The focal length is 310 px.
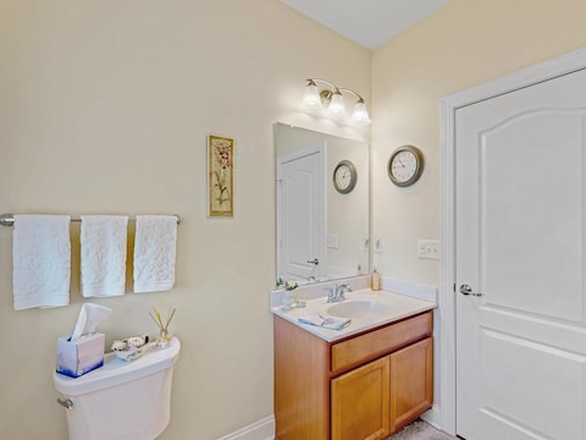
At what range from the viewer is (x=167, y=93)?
1.59 metres

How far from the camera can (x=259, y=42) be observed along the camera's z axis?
73.4 inches

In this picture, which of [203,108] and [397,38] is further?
[397,38]

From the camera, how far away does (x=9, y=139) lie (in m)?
1.28

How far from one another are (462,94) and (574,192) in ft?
2.67

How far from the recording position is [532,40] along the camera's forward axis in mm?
1506

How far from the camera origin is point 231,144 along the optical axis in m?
1.76

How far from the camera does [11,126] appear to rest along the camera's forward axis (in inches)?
50.6

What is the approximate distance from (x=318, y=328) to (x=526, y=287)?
1107 millimetres

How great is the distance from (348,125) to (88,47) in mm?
1584

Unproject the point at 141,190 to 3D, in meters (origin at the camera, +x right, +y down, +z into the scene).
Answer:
(-0.73, -0.14, 1.52)

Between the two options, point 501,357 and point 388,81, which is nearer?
point 501,357

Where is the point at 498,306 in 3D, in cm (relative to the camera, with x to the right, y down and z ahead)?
(115, 48, 164)

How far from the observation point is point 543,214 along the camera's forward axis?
1.47m

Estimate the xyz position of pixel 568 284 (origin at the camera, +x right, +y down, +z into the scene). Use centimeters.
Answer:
(131, 31, 138)

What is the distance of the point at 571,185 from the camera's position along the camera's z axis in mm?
1372

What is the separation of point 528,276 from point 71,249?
218cm

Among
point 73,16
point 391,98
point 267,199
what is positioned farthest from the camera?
point 391,98

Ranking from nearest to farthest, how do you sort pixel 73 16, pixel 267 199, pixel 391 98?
1. pixel 73 16
2. pixel 267 199
3. pixel 391 98

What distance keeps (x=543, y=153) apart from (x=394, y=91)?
1.10 m

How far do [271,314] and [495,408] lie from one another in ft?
4.48

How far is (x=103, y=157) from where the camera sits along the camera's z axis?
144 cm
